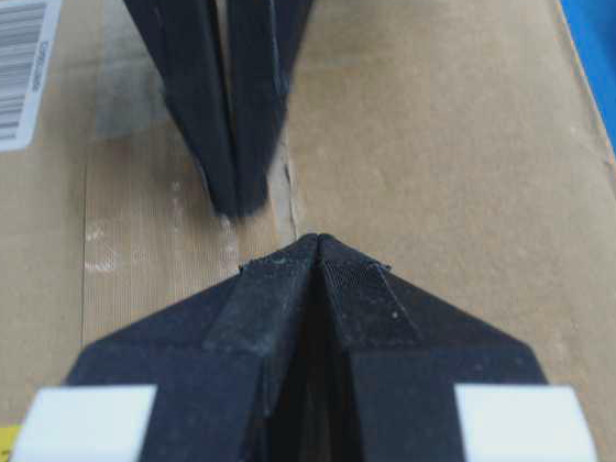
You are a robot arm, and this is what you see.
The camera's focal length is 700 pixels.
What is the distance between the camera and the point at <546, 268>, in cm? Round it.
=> 15 cm.
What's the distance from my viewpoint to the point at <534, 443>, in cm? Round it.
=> 6 cm.
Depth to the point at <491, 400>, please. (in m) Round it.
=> 0.07 m.
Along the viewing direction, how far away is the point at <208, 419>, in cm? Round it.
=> 6 cm.
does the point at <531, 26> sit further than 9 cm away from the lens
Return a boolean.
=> True
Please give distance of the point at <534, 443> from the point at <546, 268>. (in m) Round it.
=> 0.09 m.
